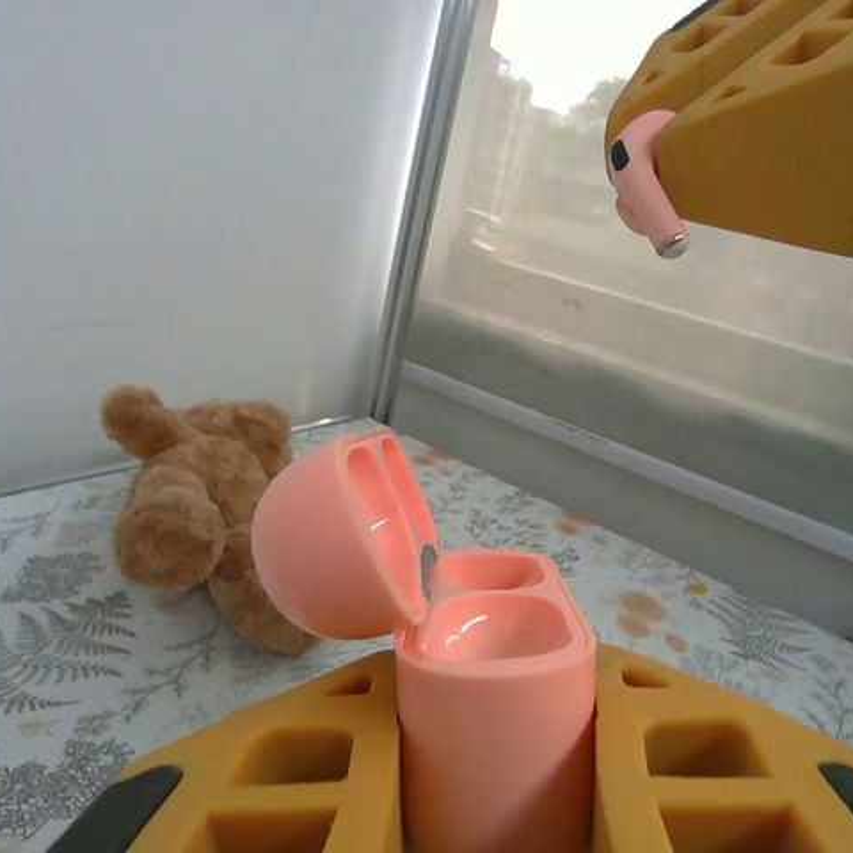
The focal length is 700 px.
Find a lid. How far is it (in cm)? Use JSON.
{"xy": [345, 541], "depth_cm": 6.5}
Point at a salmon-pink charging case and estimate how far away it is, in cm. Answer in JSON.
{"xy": [496, 644], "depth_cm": 7.4}
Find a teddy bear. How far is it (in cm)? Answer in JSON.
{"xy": [212, 454], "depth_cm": 53.9}
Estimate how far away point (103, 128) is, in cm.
59.5
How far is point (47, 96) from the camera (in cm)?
55.2
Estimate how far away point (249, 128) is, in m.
0.711
